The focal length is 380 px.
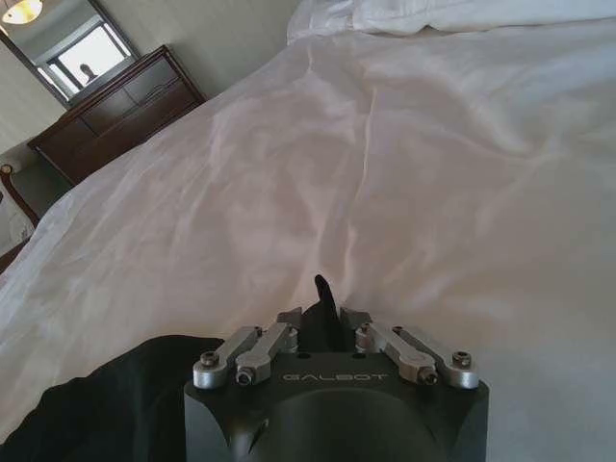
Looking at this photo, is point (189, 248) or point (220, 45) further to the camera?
point (220, 45)

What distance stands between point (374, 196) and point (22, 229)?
3120 millimetres

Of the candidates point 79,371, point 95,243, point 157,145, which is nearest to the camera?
point 79,371

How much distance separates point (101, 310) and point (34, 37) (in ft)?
10.374

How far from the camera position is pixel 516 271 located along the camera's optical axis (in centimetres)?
18.8

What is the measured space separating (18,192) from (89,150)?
52.1 centimetres

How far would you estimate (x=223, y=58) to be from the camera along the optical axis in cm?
304.1

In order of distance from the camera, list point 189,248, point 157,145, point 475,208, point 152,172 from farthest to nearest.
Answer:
point 157,145 → point 152,172 → point 189,248 → point 475,208

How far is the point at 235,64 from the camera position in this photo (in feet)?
10.120

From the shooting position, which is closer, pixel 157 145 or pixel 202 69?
pixel 157 145

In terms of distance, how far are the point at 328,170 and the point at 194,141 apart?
54.1 cm

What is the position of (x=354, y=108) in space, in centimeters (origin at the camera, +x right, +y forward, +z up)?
(6.6, 48.7, 16.3)

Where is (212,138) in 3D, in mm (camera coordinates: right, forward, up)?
(-185, 765, 196)

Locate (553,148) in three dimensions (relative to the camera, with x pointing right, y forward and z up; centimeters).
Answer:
(16.5, 24.7, 5.7)

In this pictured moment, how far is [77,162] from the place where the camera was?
105.26 inches

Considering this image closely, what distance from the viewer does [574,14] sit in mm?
357

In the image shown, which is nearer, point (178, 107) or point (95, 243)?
point (95, 243)

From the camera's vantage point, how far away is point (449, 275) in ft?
0.695

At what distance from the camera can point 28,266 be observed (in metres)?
0.784

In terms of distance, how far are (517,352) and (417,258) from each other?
9.0 cm

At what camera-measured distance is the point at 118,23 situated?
2770mm

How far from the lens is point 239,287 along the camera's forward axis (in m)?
0.339
